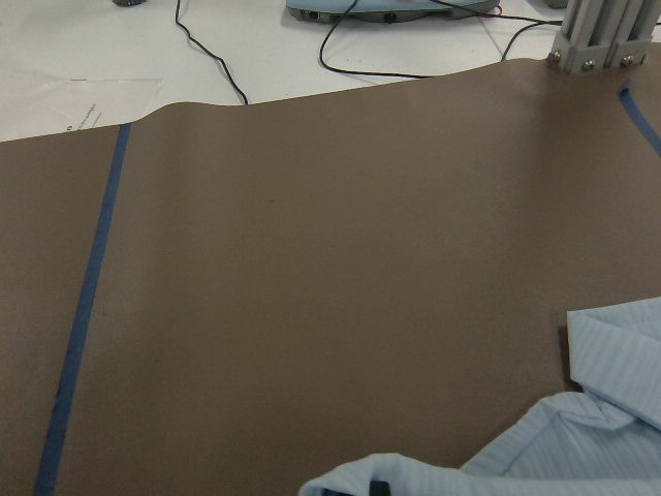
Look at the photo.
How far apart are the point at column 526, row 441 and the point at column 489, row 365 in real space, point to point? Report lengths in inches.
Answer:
1.6 in
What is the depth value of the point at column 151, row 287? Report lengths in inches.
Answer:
11.9 in
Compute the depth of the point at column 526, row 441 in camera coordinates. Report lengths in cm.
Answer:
22.4 cm
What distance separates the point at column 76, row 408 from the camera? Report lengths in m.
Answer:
0.257 m
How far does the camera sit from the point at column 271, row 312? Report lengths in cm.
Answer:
28.3 cm
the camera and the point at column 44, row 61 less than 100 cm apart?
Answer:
Yes
